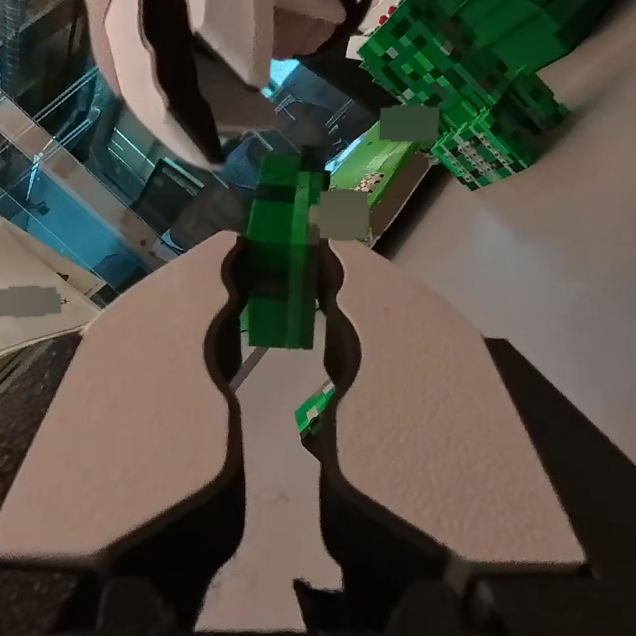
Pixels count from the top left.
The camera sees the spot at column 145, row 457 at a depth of 7.4 cm.
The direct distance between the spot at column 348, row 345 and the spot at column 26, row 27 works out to 575.0 cm.
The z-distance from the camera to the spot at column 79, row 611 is 6.2 cm.
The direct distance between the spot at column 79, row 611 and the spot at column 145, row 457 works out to 1.8 cm.
